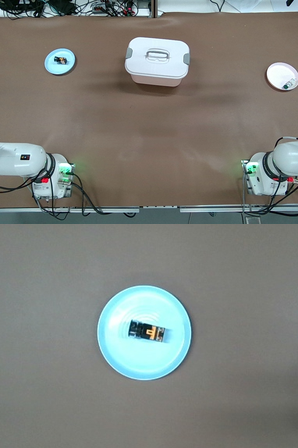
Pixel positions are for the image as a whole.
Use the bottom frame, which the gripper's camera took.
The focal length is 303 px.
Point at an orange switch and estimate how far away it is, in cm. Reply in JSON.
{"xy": [149, 332], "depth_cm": 57.5}
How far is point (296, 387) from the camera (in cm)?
61.8
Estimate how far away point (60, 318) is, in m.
0.616
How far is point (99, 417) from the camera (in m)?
0.631
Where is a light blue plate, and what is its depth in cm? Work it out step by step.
Location: (118, 351)
Opposite edges: (97, 333), (192, 333)
Span in pixels = 192 - 97 = 95 px
True span ≈ 19.0 cm
Depth = focal length · true span / span in pixels = 303 · 19.0 / 95 = 60.6 cm
